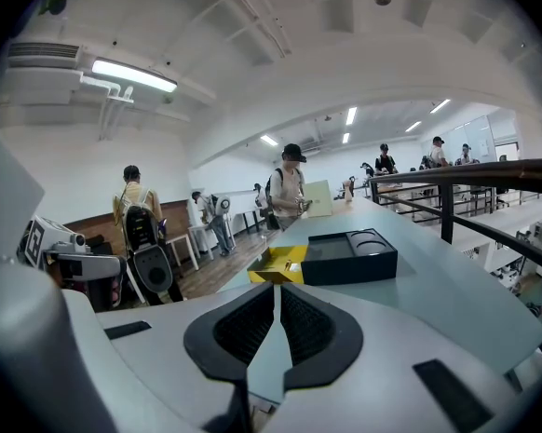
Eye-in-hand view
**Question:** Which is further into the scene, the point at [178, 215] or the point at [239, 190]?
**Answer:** The point at [239, 190].

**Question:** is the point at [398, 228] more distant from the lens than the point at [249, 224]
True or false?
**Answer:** False.

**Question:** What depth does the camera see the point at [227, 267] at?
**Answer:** 2.38 metres.

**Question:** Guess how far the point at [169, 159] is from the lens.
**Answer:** 2.65 metres.

